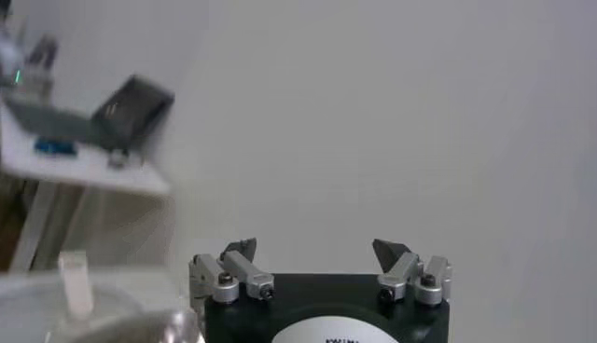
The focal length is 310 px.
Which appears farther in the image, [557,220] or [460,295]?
[460,295]

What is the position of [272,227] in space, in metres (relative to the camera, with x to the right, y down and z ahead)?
(-0.062, 0.116, 0.647)

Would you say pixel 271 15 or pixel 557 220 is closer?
pixel 557 220

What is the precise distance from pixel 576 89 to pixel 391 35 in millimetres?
277

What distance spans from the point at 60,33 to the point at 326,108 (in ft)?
4.371

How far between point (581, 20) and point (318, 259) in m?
0.503

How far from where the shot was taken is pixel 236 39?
0.831 meters

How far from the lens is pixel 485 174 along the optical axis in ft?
1.359

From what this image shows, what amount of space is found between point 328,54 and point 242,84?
10.62 inches

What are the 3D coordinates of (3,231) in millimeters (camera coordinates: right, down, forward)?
(-1370, 269, 1393)

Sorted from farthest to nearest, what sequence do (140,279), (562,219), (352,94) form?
(140,279)
(352,94)
(562,219)

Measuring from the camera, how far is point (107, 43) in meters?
1.116

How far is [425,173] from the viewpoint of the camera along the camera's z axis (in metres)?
0.466

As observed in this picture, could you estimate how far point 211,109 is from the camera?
857mm

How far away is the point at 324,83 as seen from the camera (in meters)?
0.622

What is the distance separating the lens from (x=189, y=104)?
922mm

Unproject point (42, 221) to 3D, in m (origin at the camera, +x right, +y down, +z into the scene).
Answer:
(-1.125, 0.210, 1.312)

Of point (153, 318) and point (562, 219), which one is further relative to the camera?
point (153, 318)

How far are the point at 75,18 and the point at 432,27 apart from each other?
55.29 inches

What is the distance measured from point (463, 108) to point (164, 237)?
2.758 feet

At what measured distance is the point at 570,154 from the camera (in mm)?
361

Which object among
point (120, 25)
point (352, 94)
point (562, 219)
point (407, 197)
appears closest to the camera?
point (562, 219)

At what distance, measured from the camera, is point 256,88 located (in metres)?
0.755
